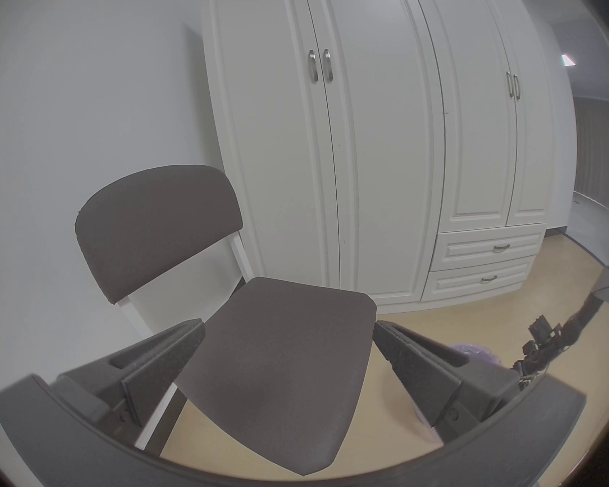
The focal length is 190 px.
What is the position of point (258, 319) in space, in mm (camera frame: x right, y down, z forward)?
(-103, 176, 406)

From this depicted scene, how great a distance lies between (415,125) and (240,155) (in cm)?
60.7

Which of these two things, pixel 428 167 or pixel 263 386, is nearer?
pixel 263 386

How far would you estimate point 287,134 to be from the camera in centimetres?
55.3

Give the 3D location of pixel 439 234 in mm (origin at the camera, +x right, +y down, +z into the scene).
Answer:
(540, -30, 660)

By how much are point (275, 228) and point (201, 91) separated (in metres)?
0.839

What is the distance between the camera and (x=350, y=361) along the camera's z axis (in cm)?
30.1

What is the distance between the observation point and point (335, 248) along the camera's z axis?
737 mm

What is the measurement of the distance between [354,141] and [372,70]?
0.806 feet

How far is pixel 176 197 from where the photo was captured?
334 millimetres

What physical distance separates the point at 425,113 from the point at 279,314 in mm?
746

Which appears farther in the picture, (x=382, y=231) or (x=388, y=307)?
(x=388, y=307)

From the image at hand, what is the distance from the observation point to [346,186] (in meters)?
0.619

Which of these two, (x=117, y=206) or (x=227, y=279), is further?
(x=227, y=279)

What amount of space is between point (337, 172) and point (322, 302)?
41.4 cm

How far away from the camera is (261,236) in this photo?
0.740 meters

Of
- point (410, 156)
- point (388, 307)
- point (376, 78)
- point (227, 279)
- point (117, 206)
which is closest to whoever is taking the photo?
point (117, 206)

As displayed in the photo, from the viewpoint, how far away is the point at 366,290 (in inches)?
32.43

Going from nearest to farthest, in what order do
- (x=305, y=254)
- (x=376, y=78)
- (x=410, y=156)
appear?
(x=376, y=78) → (x=410, y=156) → (x=305, y=254)

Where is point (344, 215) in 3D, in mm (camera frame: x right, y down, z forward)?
(144, -100, 669)

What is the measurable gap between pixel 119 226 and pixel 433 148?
0.865m

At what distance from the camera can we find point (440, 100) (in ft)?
1.446

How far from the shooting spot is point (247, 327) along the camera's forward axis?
38.5cm
